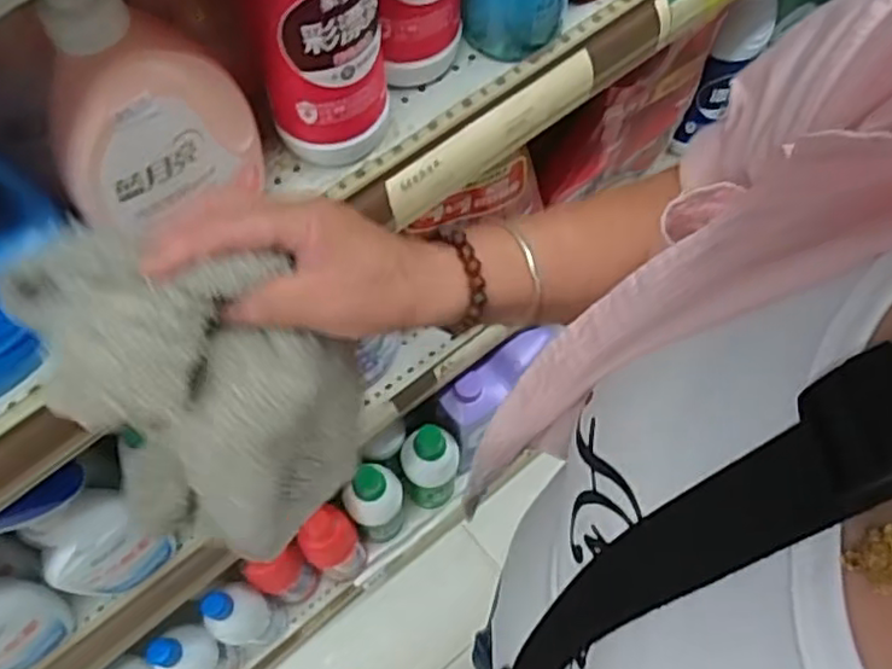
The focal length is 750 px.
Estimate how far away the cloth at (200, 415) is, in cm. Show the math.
Edges: (66, 231), (294, 540)
Actual size ≈ 19.3 cm
Apparent size = √((294 - 66)² + (540 - 231)²) = 384 px
Distance from the camera = focal length × actual size / apparent size = 750 × 19.3 / 384 = 37.7 cm
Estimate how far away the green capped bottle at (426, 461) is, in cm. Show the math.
Edges: (428, 422), (428, 511)
Actual size ≈ 11.8 cm
Apparent size = 511 - 422 = 89 px
Distance from the camera = focal length × actual size / apparent size = 750 × 11.8 / 89 = 99.4 cm
